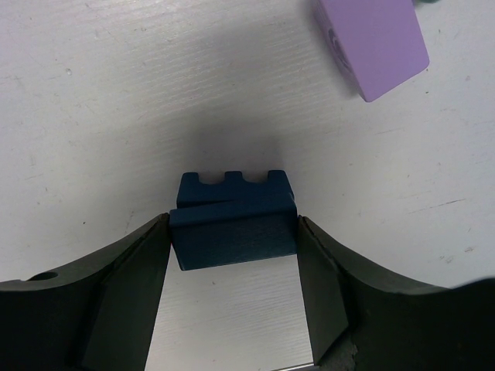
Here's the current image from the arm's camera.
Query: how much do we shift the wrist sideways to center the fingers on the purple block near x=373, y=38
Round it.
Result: Roughly 6 centimeters right.
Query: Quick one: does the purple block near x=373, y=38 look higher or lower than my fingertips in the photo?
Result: The purple block near x=373, y=38 is higher in the photo.
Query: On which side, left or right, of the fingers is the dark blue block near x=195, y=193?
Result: It's left for the dark blue block near x=195, y=193.
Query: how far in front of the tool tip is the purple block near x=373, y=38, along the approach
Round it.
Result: Roughly 4 centimeters.
